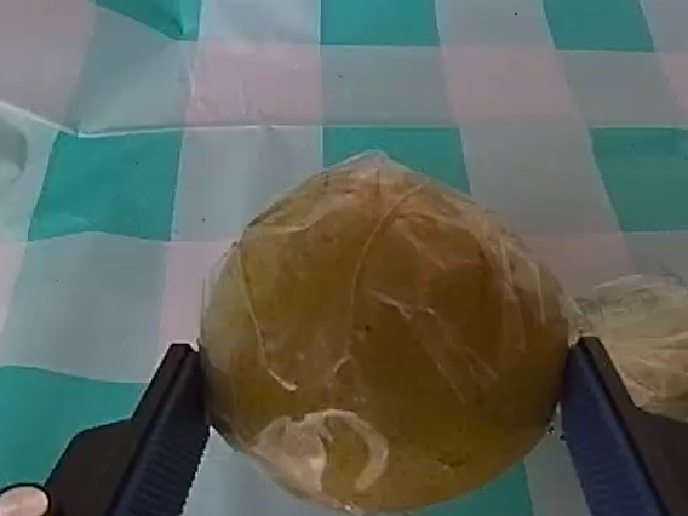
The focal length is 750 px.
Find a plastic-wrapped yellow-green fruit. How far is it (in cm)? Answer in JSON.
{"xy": [380, 331], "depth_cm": 10.2}
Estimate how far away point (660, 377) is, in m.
0.19
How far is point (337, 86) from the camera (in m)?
0.32
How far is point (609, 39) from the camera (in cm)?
35.9
